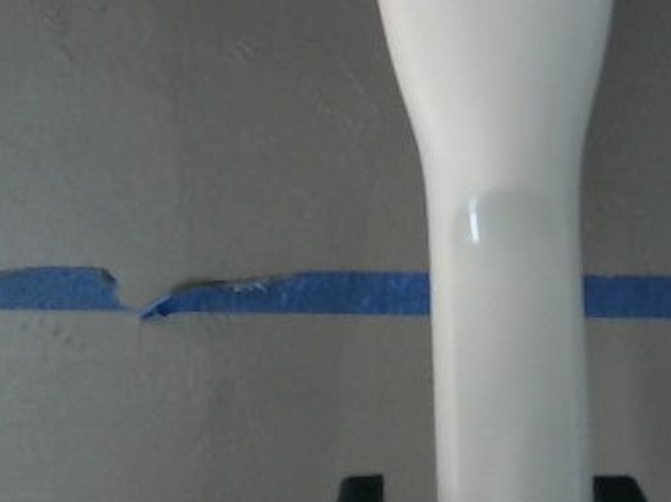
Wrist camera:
Seen from the camera, the spot at x=660, y=422 lies at a depth of 20 centimeters.
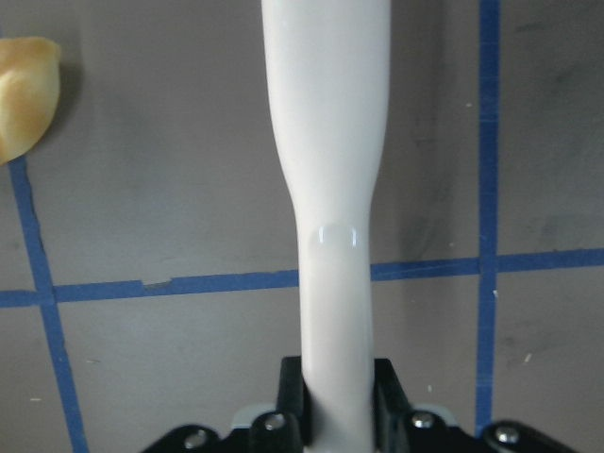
Seen from the camera, the spot at x=8, y=427 lies at a depth of 26 centimeters.
